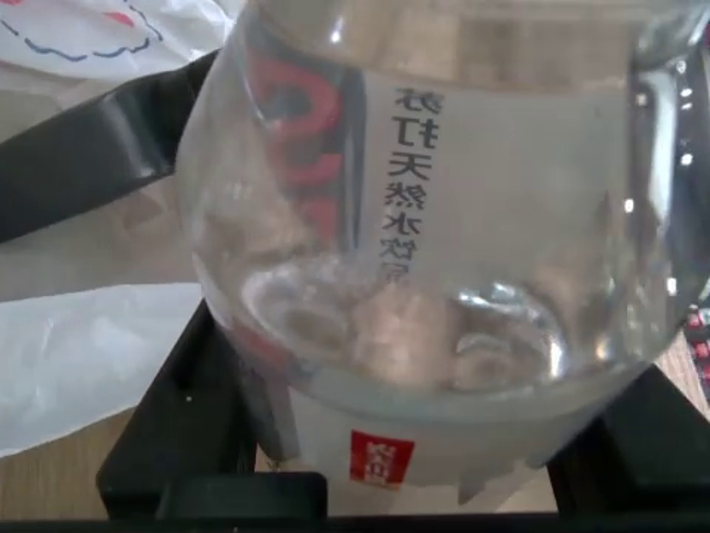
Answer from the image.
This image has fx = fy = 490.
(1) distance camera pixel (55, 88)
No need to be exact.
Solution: About 23 centimeters
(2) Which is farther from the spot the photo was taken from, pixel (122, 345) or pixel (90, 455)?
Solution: Pixel (90, 455)
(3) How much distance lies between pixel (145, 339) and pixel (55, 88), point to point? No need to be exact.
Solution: About 15 centimeters
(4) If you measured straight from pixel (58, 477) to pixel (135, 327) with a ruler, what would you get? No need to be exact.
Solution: About 9 centimeters
